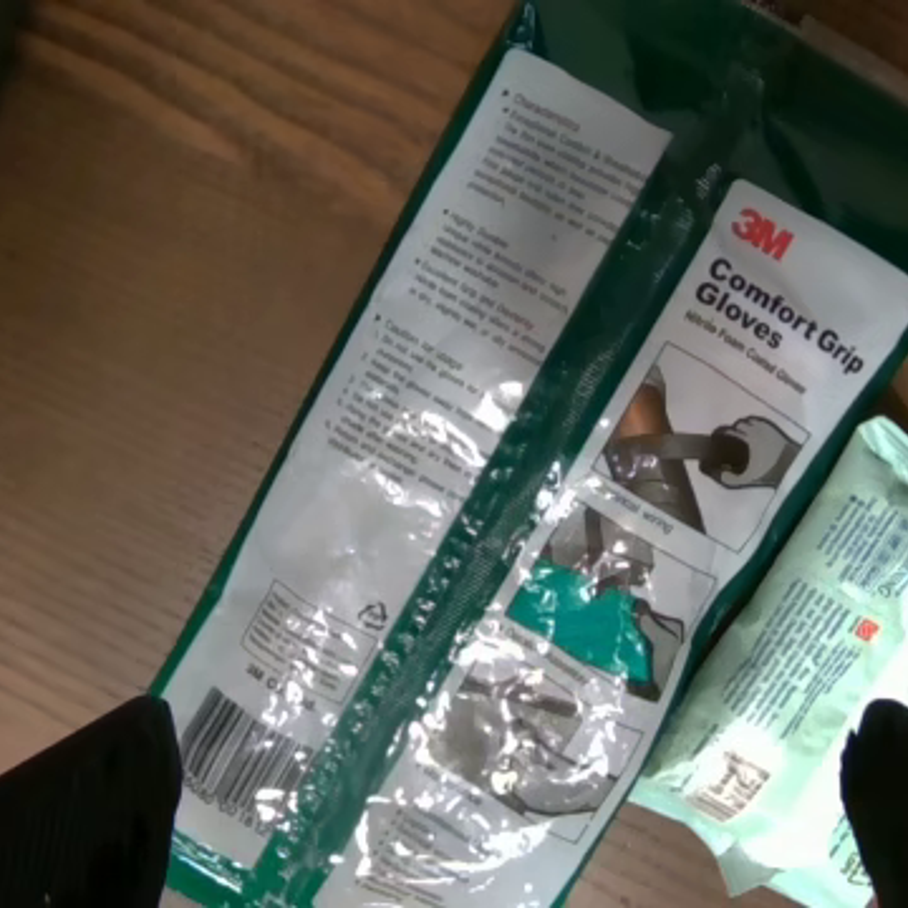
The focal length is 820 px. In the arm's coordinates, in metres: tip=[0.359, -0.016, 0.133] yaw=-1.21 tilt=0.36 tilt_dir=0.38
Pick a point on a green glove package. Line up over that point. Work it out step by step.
Green glove package: pixel (687, 235)
Going straight down, the gripper lands at: (506, 533)
Offset right in the picture ~ 0.046 m
Offset up in the picture ~ 0.079 m
Picture right, in the arm's axes = (cos(yaw), sin(yaw)) = (cos(-1.21), sin(-1.21)) = (0.353, -0.936)
Picture up, in the arm's axes = (-sin(yaw), cos(yaw)) = (0.936, 0.353)
Move = offset right * picture right + offset up * picture up = 0.046 * (0.353, -0.936) + 0.079 * (0.936, 0.353) = (0.090, -0.015) m
New position = tip + move = (0.359, -0.016) + (0.090, -0.015) = (0.449, -0.031) m
Distance to move = sqrt(0.090**2 + (-0.015)**2) = 0.091 m
Lined up before moving (within 0.02 m)? 0.091 >= 0.02, so no
